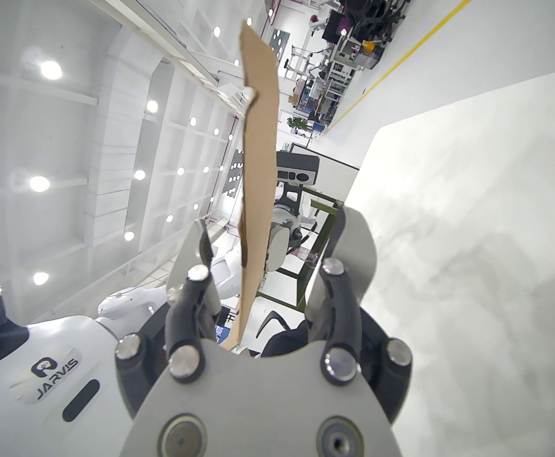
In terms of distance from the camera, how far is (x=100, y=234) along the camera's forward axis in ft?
13.61

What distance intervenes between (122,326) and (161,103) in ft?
16.13

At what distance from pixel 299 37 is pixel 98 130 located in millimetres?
5263

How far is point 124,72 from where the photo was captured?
317.4 cm

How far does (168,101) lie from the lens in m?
4.22

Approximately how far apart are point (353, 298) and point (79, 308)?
5757 millimetres

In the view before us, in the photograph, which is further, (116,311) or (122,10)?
(122,10)

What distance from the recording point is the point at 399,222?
34.5cm

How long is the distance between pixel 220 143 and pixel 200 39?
2971 mm

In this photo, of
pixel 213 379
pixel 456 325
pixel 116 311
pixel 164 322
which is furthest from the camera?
pixel 116 311

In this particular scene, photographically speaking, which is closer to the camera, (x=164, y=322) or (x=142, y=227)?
(x=164, y=322)

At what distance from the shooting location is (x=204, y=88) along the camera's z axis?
499.6 cm

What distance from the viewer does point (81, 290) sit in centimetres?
389.1

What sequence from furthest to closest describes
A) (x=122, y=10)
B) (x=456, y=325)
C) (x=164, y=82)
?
(x=164, y=82) > (x=122, y=10) > (x=456, y=325)

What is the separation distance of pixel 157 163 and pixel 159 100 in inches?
53.54

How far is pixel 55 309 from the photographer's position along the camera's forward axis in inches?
135.93

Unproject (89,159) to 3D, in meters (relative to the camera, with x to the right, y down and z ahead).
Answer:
(-3.215, -0.960, 3.491)

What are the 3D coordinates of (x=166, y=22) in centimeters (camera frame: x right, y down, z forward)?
(-171.4, -313.8, 317.9)

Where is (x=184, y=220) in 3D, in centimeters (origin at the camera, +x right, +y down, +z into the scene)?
(-278.5, 18.7, 656.3)

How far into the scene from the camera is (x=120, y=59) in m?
3.01

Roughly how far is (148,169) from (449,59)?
521.5 cm

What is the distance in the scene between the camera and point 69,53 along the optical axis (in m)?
2.44
